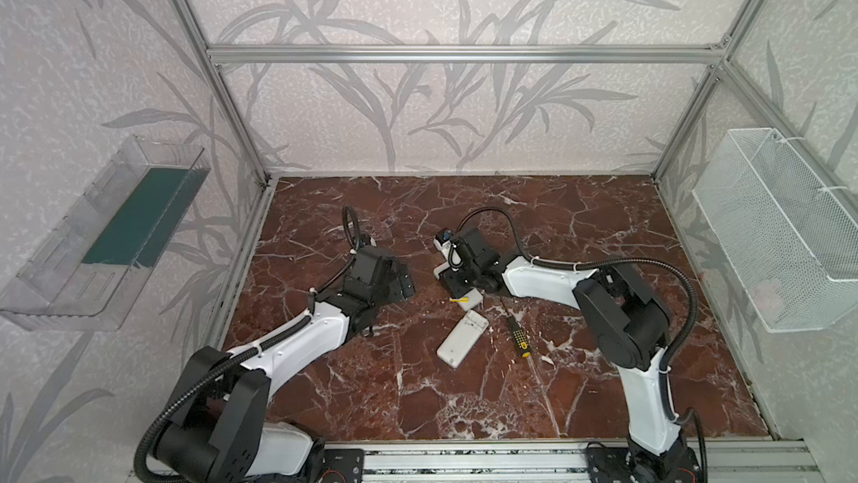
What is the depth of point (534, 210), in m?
1.17
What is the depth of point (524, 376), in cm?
87.4
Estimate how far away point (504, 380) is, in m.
0.87
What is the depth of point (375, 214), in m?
1.16
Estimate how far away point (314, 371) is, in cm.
88.0
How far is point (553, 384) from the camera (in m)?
0.86
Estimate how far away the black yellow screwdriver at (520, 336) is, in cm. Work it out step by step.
Physical size ≈ 9.9 cm
Edges: (511, 315), (529, 357)
Size in pixels = √((529 - 511)² + (357 - 315)²) = 46 px
Focal length ≈ 420 px
Depth = focal length · physical size / size in pixels = 420 · 9.9 / 46 = 90.4 cm
